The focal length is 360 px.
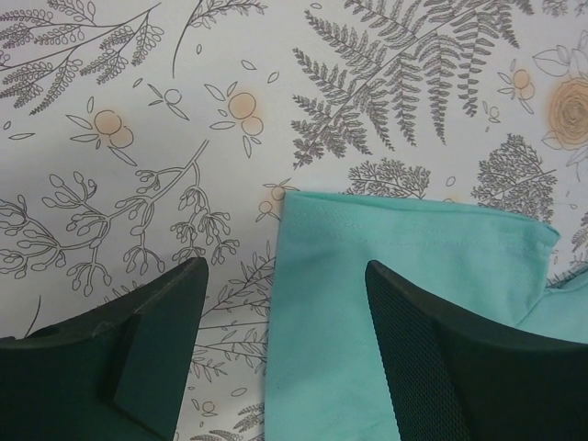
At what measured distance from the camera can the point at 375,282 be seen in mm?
133

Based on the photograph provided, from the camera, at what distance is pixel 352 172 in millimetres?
180

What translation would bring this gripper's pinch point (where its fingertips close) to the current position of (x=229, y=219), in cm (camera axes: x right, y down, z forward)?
(-2.6, -2.0, 2.0)

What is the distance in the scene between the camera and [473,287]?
0.208 metres

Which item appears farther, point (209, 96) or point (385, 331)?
point (209, 96)

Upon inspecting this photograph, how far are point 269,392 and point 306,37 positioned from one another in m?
0.176

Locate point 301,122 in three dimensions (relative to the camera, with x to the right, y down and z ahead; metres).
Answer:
(0.007, -0.048, 0.171)

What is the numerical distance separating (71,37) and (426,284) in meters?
0.206

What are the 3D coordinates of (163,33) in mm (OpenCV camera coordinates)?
(-52, -81, 151)

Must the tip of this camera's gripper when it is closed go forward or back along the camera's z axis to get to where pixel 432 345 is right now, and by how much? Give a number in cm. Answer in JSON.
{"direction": "back", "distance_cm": 6.8}

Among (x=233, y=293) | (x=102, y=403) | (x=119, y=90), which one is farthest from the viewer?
(x=233, y=293)

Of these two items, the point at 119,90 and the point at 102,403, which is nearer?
the point at 102,403

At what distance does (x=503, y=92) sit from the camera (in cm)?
19.5

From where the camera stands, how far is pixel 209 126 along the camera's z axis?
16.1 centimetres

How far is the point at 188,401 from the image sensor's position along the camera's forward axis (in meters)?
0.177

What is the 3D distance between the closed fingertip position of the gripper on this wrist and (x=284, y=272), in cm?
3.0

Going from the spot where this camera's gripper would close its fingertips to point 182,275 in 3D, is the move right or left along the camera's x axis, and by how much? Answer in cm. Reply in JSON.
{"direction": "left", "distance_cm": 3.4}

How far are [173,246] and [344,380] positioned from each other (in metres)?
0.117

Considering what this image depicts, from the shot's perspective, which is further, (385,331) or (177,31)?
(177,31)

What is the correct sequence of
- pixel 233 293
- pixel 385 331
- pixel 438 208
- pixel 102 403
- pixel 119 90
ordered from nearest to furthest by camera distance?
pixel 102 403
pixel 385 331
pixel 119 90
pixel 233 293
pixel 438 208

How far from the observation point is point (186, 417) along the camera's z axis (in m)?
0.178

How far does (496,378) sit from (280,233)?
4.97 inches

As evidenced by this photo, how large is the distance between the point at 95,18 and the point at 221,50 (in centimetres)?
5.1

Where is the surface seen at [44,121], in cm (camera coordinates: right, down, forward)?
(-9.9, -4.2, 14.5)

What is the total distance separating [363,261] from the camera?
18.9 centimetres

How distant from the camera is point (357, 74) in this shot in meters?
0.174

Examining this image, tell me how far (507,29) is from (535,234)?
0.116 metres
